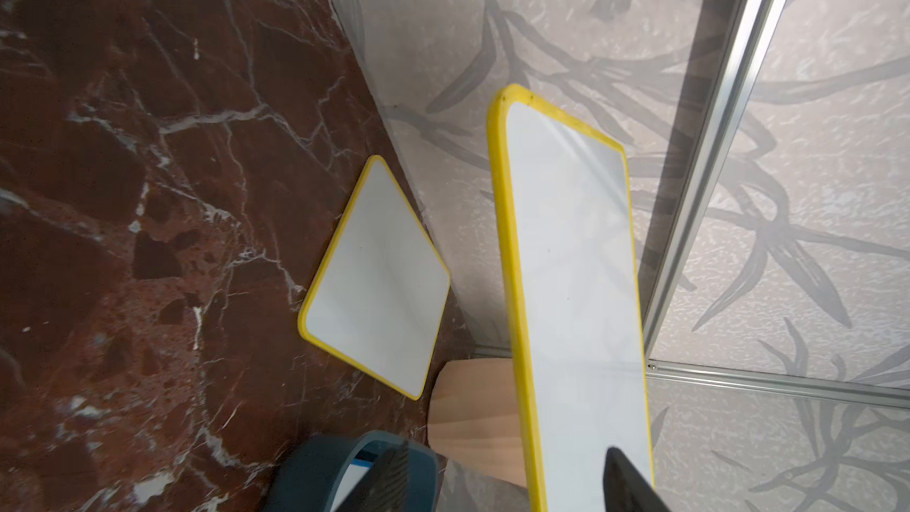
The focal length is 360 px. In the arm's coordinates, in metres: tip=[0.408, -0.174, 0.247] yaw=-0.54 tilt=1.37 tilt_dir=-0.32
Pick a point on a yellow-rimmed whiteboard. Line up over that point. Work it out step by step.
Yellow-rimmed whiteboard: at (560, 178)
Going straight down, the gripper lands: left of the image
Error right in the image ≈ 0.091 m
Error up in the image ≈ 0.066 m
Image right, in the arm's axes = (cos(yaw), sin(yaw)) = (cos(-0.54), sin(-0.54)) = (0.858, -0.514)
Image up, in the arm's axes = (-sin(yaw), cos(yaw)) = (0.514, 0.858)
Move = error right × image right + error up × image up = 0.091 × (0.858, -0.514) + 0.066 × (0.514, 0.858) = (0.112, 0.010) m
New position = tip + move = (0.408, -0.174) + (0.112, 0.010) = (0.520, -0.164) m
Length of the move = √(0.112² + 0.010²) = 0.112 m
Lined up before the move (within 0.02 m)? 0.112 ≥ 0.02, so no
